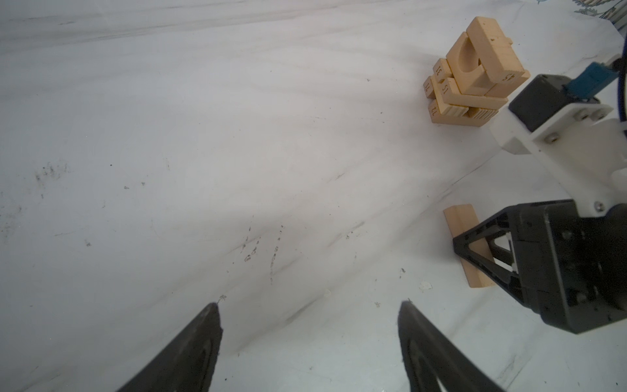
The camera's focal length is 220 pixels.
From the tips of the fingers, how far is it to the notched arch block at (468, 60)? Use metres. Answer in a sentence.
From the end effector fingertips to the notched arch block at (468, 60) it is 0.305 m.
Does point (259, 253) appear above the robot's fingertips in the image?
Yes.
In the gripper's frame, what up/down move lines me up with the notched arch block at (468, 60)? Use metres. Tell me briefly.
Move the gripper 0.099 m up.
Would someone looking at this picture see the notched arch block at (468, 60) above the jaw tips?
Yes.
